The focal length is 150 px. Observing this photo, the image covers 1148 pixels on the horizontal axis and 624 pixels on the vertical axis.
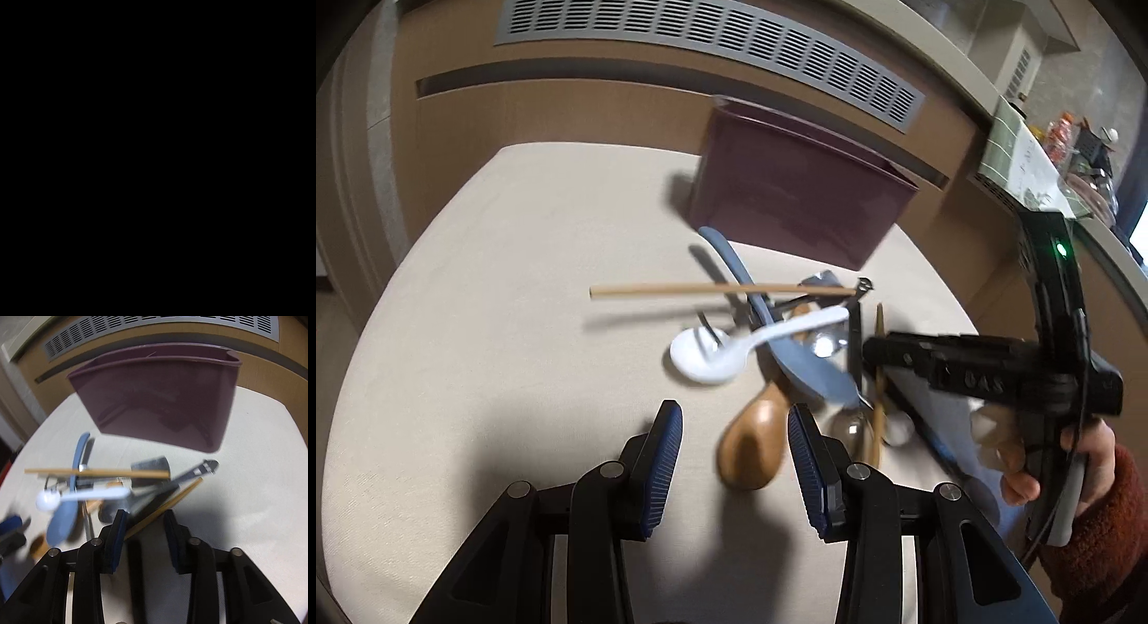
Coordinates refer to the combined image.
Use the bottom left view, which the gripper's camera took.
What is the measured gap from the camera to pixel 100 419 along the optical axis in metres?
0.178

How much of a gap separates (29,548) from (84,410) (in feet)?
0.917

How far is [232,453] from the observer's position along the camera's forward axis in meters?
0.153

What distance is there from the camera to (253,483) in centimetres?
12.9

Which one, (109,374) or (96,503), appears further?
(96,503)

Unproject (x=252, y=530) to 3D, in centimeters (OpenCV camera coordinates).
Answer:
(9.2, 5.4, 10.3)

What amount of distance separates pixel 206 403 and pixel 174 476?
0.078 m

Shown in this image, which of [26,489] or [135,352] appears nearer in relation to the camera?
[135,352]

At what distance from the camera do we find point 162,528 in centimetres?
12.0

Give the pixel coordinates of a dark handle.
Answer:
(136, 553)

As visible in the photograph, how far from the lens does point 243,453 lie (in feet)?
0.495

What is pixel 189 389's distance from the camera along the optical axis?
0.336ft

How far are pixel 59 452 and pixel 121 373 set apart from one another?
0.172 metres

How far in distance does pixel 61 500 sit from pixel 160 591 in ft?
0.463

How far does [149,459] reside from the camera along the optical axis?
0.166 metres

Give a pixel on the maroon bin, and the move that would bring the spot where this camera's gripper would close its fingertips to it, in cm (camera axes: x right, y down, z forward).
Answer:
(158, 404), offset (1.1, -10.4, 0.0)

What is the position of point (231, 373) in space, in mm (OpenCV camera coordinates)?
(58, -71, 78)

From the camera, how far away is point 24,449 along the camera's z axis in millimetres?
252

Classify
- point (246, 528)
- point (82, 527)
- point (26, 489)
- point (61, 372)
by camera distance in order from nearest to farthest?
point (246, 528)
point (82, 527)
point (26, 489)
point (61, 372)
